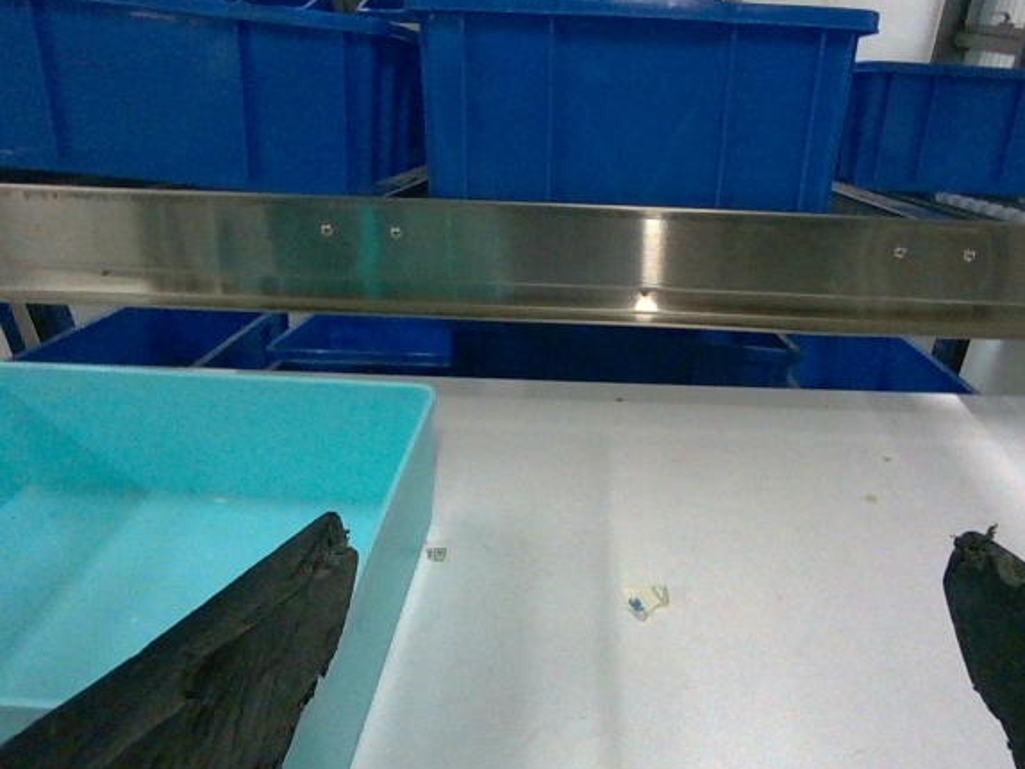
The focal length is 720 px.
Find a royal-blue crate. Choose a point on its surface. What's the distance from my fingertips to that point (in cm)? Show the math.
Where the fingertips would meet: at (650, 537), depth ~ 10.1 cm
Royal-blue crate: at (565, 99), depth ~ 55.3 cm
Ahead = object depth - fingertip depth = 55.3 - 10.1 = 45.2 cm
Right of the fingertips ~ -2.6 cm
Down from the fingertips ~ -23.8 cm
Straight-line distance = sqrt(ahead**2 + right**2 + down**2) = sqrt(45.2**2 + (-2.6)**2 + (-23.8)**2) = 51.1 cm
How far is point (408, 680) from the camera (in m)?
0.382
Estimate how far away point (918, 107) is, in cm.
100.8
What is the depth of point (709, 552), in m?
0.478
